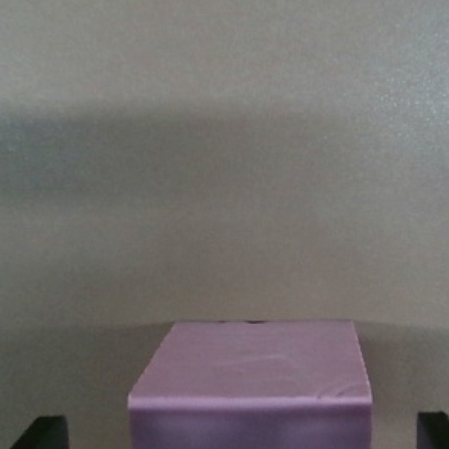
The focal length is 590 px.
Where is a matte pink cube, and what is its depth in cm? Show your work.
Pixel: (251, 413)
Opposite edges: (132, 445), (370, 445)
Size in pixels = 370 - 132 = 238 px
Real size ≈ 5.7 cm
Depth = focal length * real size / size in pixels = 590 * 5.7 / 238 = 14.1 cm
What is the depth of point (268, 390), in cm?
14.6
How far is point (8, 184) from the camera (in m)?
0.201
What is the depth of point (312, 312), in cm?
20.5
